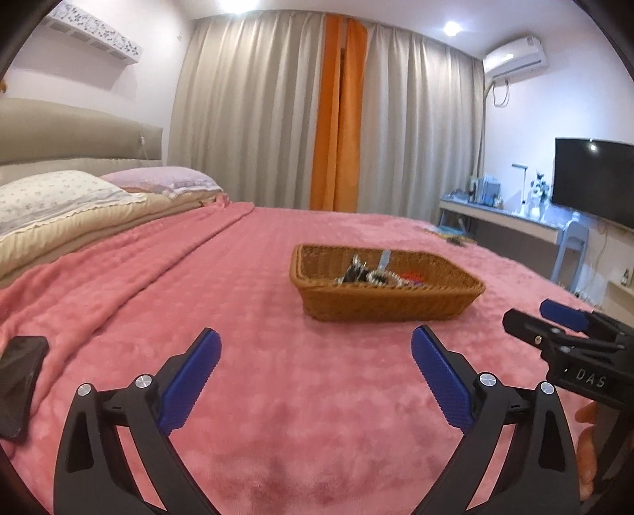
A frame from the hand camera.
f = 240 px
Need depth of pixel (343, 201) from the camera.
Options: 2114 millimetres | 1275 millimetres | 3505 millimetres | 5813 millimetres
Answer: 2114 millimetres
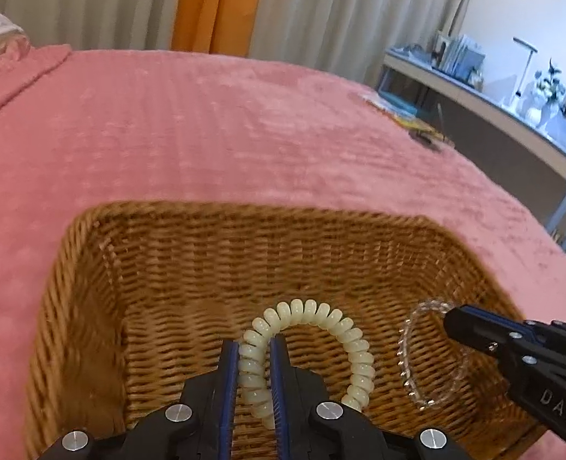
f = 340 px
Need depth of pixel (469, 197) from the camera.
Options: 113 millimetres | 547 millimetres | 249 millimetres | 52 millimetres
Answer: 547 millimetres
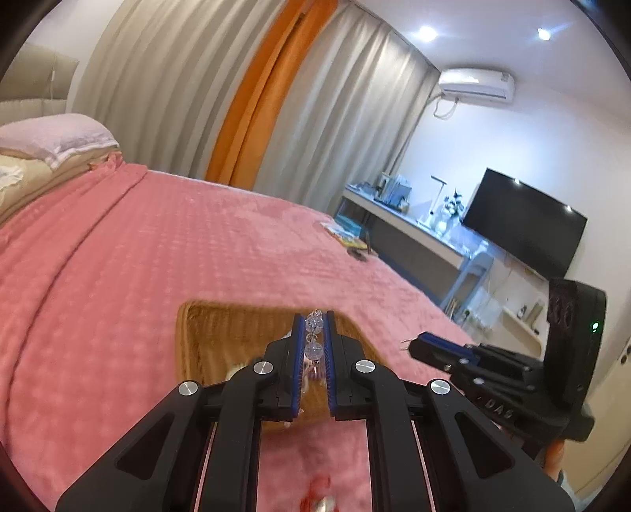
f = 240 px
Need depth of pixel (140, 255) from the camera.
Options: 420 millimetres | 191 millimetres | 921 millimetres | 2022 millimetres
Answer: 420 millimetres
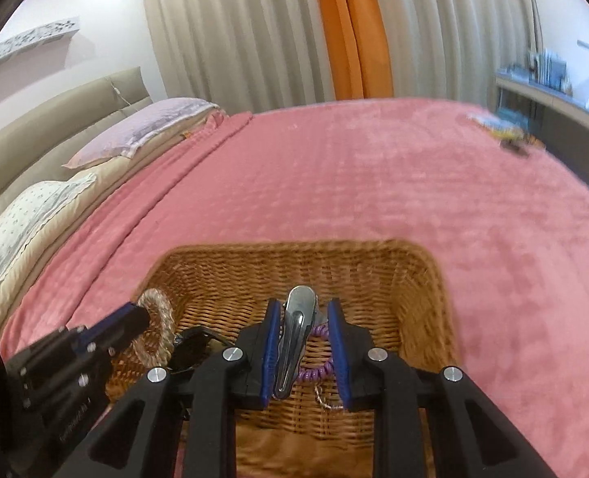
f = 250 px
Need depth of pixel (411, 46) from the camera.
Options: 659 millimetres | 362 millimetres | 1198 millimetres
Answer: 1198 millimetres
